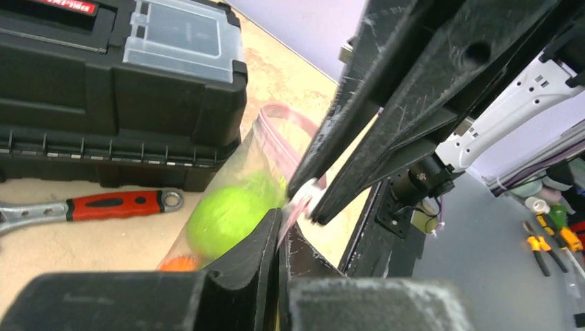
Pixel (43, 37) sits 0.250 m from the camera.
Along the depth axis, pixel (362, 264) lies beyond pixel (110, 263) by 0.147 m.
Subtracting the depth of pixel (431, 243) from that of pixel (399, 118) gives -0.494 m.
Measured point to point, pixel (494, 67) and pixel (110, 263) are 0.416 m apart.
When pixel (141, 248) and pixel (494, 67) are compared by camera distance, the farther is pixel (141, 248).
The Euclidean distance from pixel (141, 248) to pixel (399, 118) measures 0.382 m.
